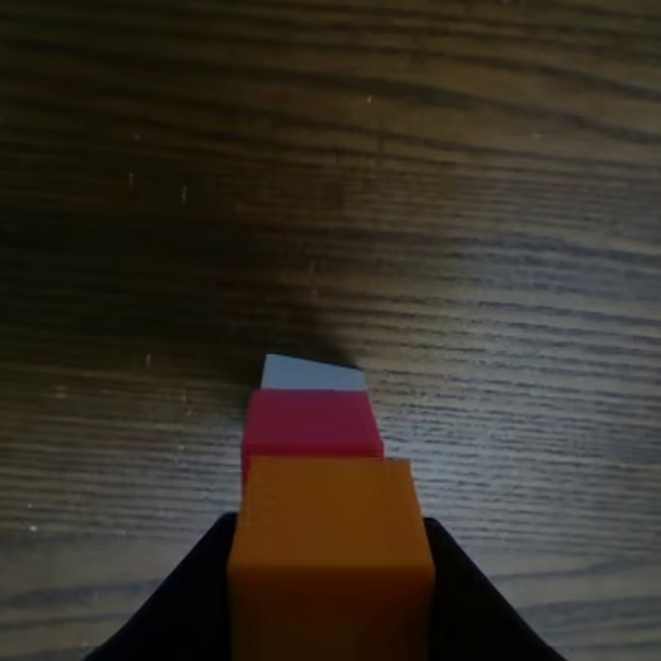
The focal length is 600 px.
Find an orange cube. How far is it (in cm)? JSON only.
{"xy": [331, 575], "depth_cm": 7.5}
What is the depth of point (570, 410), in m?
0.16
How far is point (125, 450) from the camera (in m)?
0.16
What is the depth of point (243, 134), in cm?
14.1
